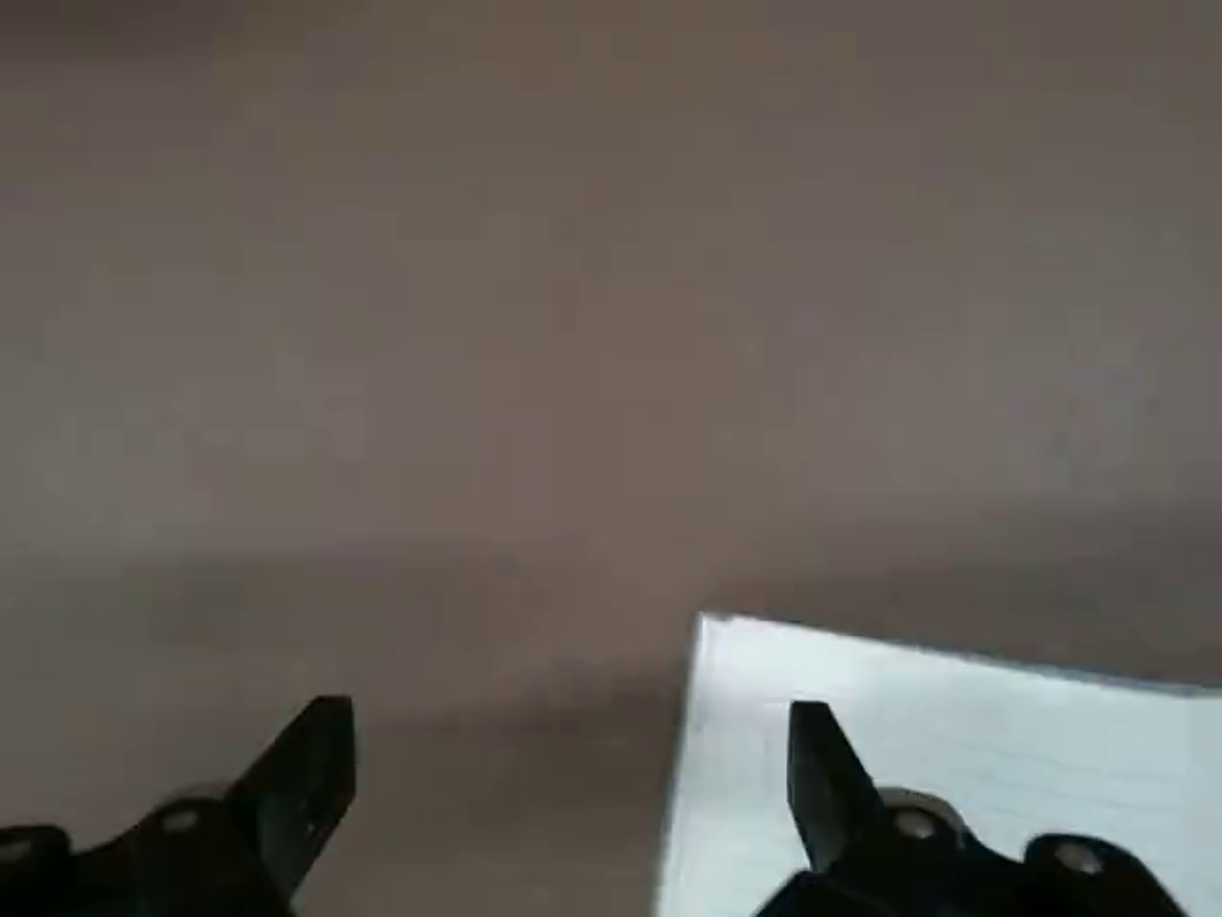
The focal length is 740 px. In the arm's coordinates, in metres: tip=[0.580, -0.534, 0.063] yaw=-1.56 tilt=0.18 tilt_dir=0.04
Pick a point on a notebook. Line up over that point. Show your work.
Notebook: at (1037, 753)
Where the gripper would land: (592, 646)
Gap right in the picture: about 0.130 m
Gap up in the picture: about -0.027 m
Picture right, in the arm's axes = (cos(yaw), sin(yaw)) = (cos(-1.56), sin(-1.56)) = (0.011, -1.000)
Picture up, in the arm's axes = (-sin(yaw), cos(yaw)) = (1.000, 0.011)
Move = gap right * picture right + gap up * picture up = 0.130 * (0.011, -1.000) + (-0.027) * (1.000, 0.011) = (-0.026, -0.130) m
New position = tip + move = (0.580, -0.534) + (-0.026, -0.130) = (0.554, -0.664) m
Distance to move = sqrt((-0.026)^2 + (-0.130)^2) = 0.133 m
Lined up already (within 0.02 m)? 0.133 >= 0.02, so no
